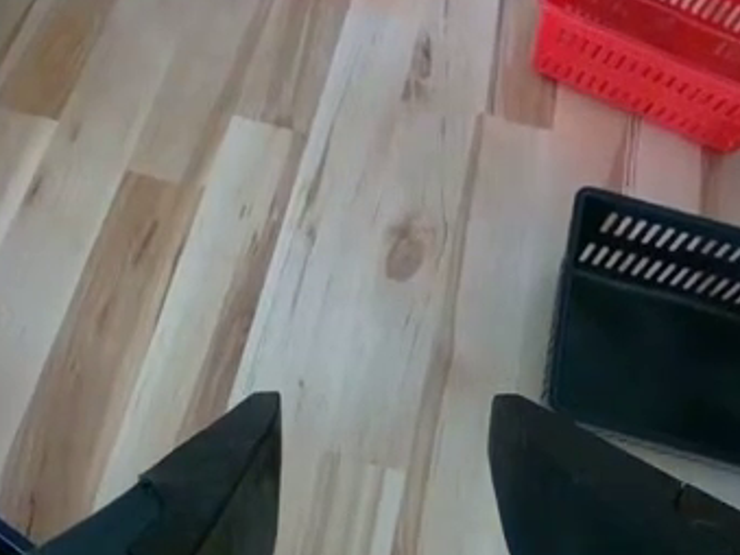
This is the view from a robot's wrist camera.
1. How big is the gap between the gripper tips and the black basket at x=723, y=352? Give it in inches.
12.6 inches
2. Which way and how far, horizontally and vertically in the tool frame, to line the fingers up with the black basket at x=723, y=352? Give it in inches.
right by 7.5 inches; down by 3.6 inches
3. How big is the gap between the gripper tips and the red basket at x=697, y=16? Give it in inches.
17.6 inches
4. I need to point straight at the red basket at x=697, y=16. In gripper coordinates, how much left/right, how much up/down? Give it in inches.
right by 8.5 inches; up by 3.0 inches
